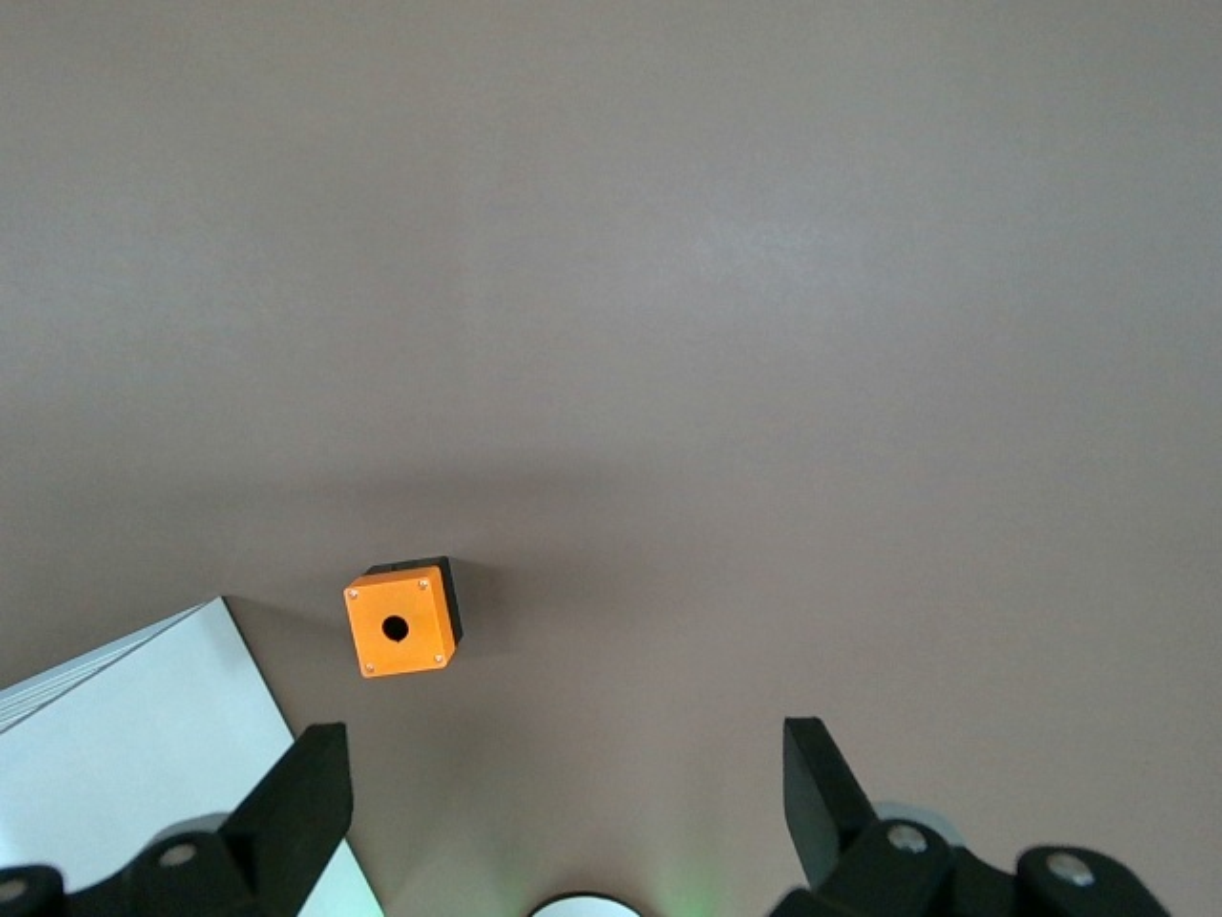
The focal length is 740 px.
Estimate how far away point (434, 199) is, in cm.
60.3
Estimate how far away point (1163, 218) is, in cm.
58.7
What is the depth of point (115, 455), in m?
0.64
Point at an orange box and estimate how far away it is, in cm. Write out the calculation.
Position in the image: (405, 621)
Edge pixels: (394, 564), (413, 671)
Size in the image = sqrt((413 - 394)^2 + (671 - 564)^2) = 109 px
Actual size: about 8.9 cm
Depth = focal length * actual size / size in the image = 740 * 8.9 / 109 = 60.4 cm
